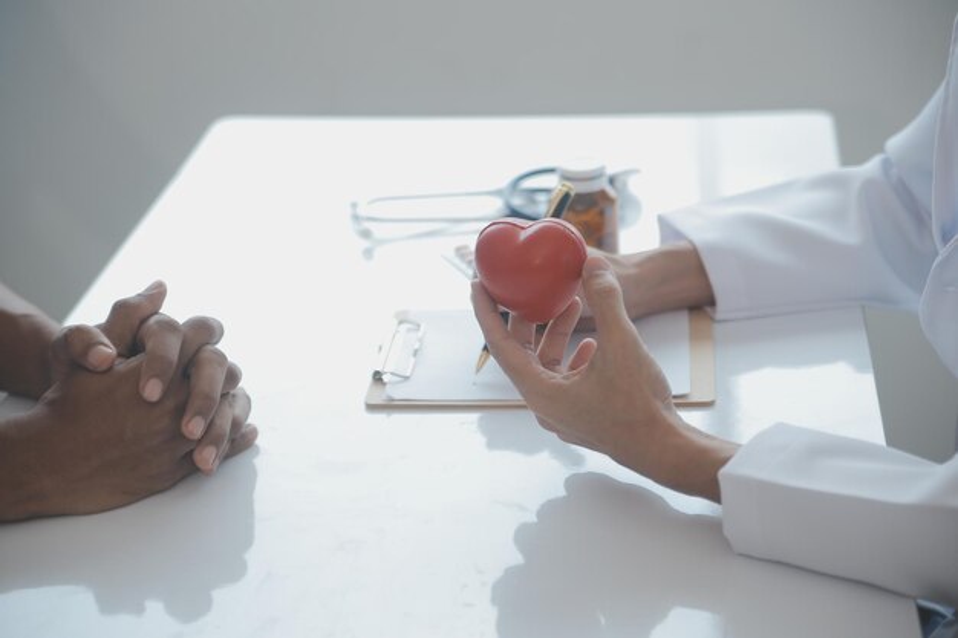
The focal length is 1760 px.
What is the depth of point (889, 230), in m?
1.63
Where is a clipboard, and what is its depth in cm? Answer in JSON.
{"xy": [418, 334], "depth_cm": 156.6}
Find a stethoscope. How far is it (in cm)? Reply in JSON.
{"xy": [507, 198], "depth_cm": 176.4}
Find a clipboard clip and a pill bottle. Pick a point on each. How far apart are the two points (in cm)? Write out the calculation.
Clipboard clip: at (400, 351), depth ~ 154.0 cm
Pill bottle: at (593, 202), depth ~ 163.2 cm
Offset in the image plane ~ 22.1 cm
Depth offset = 163.2 - 154.0 = 9.2 cm
Total distance = sqrt(offset in the image plane**2 + depth offset**2) = sqrt(22.1**2 + 9.2**2) = 23.9 cm
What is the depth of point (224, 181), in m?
1.89
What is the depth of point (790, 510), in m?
1.28
